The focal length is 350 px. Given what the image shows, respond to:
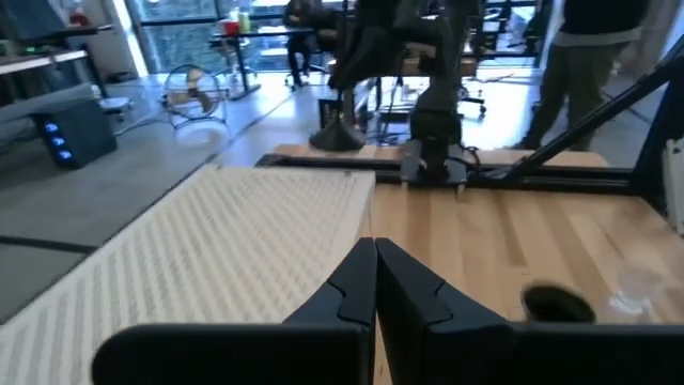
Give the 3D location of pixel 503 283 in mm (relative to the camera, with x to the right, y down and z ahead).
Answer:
(215, 118, 465)

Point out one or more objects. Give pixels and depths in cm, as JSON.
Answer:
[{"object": "person", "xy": [593, 64], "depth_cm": 181.8}]

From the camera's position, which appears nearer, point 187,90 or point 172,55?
point 187,90

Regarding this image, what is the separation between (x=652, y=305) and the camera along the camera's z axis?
419 millimetres

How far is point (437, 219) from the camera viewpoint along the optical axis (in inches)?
23.74

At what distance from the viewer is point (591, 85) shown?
73.98 inches

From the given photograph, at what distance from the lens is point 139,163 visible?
2.99m

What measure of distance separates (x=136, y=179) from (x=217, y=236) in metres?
2.84

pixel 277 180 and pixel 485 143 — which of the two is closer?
pixel 277 180

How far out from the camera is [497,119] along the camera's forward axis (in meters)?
3.25

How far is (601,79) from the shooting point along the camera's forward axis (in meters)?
1.86

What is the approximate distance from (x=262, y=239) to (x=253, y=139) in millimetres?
3141

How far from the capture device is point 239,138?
336.3cm

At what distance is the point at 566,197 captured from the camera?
637 millimetres

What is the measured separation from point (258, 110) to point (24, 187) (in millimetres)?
2260

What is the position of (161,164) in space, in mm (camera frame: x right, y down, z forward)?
(-1573, -277, 2965)

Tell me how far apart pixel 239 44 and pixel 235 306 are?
5.04m

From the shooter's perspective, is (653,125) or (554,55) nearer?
(653,125)
